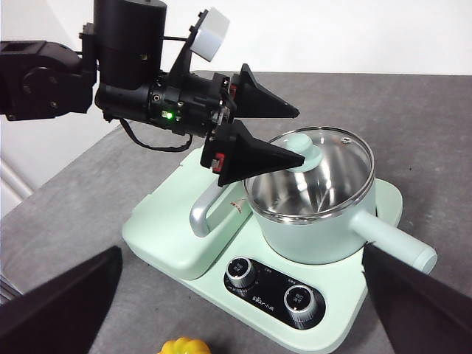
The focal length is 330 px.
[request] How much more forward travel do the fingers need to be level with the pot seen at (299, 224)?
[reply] 20.8 centimetres more.
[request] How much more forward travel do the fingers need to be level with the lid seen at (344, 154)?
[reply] 27.1 centimetres more.
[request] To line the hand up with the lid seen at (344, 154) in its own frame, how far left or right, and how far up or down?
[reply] Shift 12.1 centimetres right and 4.7 centimetres down.
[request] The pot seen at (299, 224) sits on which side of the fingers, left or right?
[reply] My answer: right.
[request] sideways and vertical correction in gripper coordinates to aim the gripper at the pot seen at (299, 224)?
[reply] You'd move 6.1 centimetres right and 10.5 centimetres down.
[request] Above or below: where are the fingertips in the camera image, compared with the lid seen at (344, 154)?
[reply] The fingertips appear below the lid seen at (344, 154) in the camera image.
